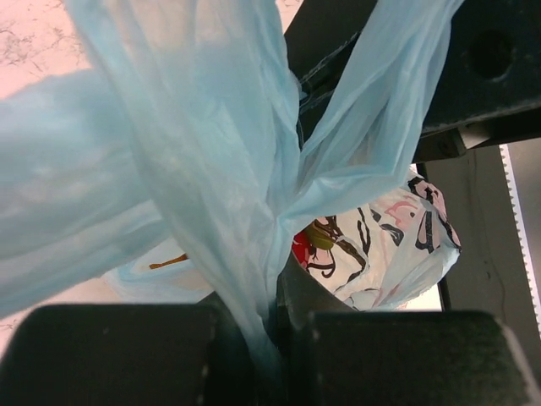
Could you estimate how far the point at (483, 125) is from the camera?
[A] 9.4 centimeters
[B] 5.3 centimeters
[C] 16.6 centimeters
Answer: A
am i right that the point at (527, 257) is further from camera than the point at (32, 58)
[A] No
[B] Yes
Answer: B
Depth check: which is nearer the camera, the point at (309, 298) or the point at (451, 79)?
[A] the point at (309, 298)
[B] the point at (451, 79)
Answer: B
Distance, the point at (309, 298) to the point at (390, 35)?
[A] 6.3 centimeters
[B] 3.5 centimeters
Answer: A
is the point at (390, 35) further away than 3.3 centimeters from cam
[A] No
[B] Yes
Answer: B
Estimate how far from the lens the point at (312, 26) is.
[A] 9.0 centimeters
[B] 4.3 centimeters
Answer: A
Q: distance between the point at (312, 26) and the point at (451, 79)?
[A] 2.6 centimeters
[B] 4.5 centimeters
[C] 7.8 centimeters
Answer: B
